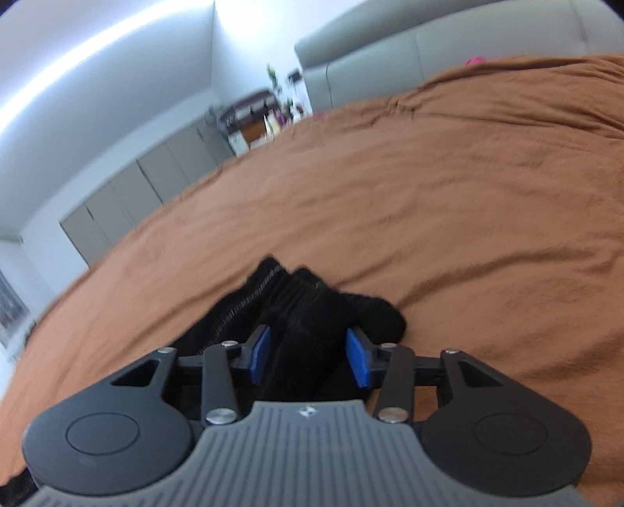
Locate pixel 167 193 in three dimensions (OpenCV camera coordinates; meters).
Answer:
(-1.952, -0.938, 3.349)

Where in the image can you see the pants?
(304, 312)

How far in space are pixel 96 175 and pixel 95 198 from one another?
0.30 m

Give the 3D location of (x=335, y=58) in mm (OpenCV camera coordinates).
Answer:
(105, -1149, 1307)

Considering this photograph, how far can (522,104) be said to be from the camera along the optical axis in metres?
0.33

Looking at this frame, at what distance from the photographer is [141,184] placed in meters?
3.13

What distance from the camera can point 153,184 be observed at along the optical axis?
126.70 inches

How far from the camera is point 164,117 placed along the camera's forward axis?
121.30 inches

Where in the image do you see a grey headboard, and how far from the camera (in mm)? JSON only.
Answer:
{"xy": [429, 42], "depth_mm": 806}

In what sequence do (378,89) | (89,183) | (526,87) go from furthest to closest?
1. (89,183)
2. (378,89)
3. (526,87)

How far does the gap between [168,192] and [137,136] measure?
91.0cm

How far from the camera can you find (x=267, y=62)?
6.750ft

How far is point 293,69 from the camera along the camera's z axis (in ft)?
6.25

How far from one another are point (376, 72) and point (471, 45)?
1.726 ft

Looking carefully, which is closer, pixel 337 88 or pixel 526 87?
pixel 526 87

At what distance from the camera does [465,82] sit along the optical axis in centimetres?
51.9

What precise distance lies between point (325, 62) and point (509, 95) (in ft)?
4.51

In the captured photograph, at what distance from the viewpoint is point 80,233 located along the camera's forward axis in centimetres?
275.3

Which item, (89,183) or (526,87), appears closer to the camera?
(526,87)

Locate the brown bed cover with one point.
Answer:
(448,194)
